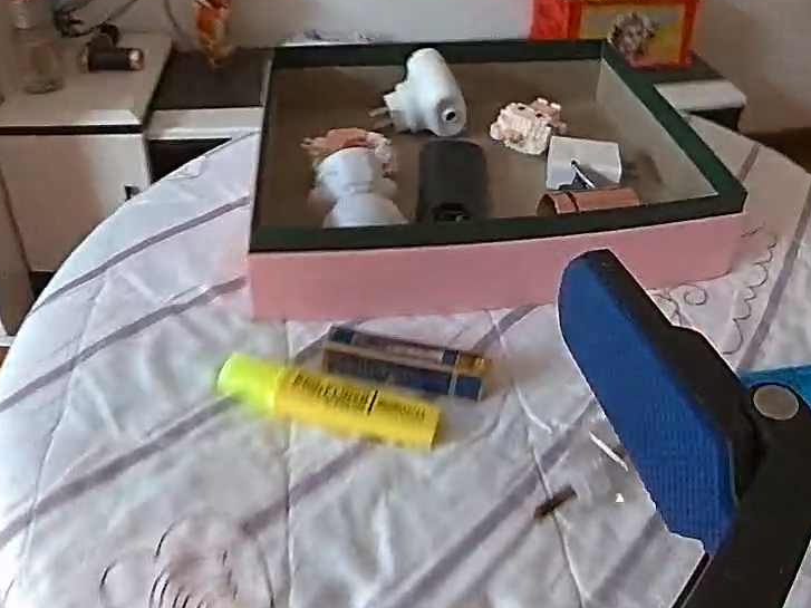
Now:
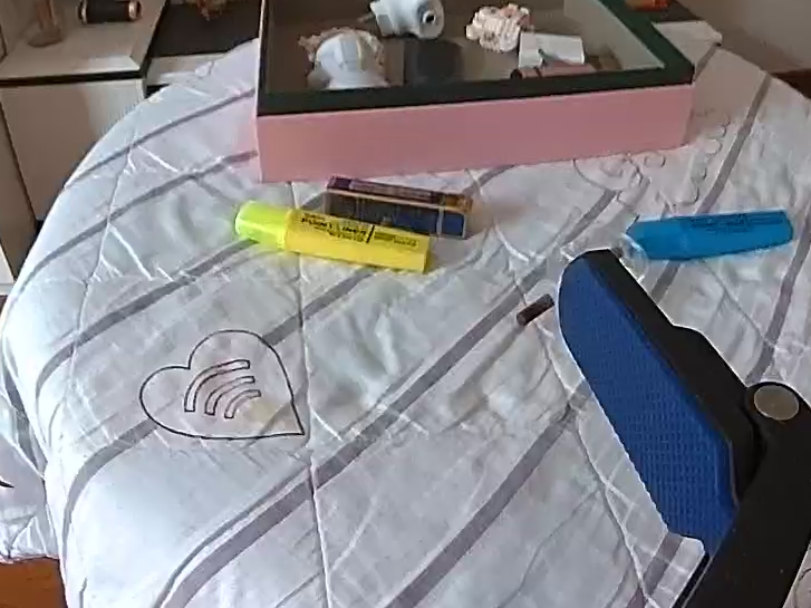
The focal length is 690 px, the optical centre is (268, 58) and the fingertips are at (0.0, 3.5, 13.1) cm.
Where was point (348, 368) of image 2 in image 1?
[337, 566]
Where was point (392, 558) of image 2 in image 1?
out of view
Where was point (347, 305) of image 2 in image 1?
[341, 487]
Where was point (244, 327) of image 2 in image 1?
[223, 511]
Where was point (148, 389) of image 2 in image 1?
[111, 579]
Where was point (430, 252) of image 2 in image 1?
[439, 424]
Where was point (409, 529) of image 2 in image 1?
out of view
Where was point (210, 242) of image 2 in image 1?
[189, 397]
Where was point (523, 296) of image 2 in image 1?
[542, 480]
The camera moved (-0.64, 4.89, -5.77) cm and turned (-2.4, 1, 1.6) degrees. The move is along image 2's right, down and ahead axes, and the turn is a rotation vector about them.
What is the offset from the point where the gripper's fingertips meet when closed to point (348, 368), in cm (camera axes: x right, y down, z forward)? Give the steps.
Match in image 1: (337, 566)
Lens distortion: too large to triangulate
Depth: about 27.1 cm
Right of the camera: about 3.4 cm
Down from the camera: about 13.2 cm
From the fingertips = (right, down, depth) - fingertips = (3.4, 13.2, 27.1) - (0.0, 3.5, 13.1) = (3.4, 9.7, 14.0) cm
Would the fingertips close on that exact spot? no
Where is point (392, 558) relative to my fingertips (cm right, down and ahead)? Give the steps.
Match in image 1: out of view, so can't triangulate
Depth: about 18.6 cm
Right of the camera: about 4.2 cm
Down from the camera: about 17.0 cm
From the fingertips = (right, down, depth) - fingertips = (4.2, 17.0, 18.6) - (0.0, 3.5, 13.1) = (4.2, 13.5, 5.5) cm
Would the fingertips close on that exact spot? no
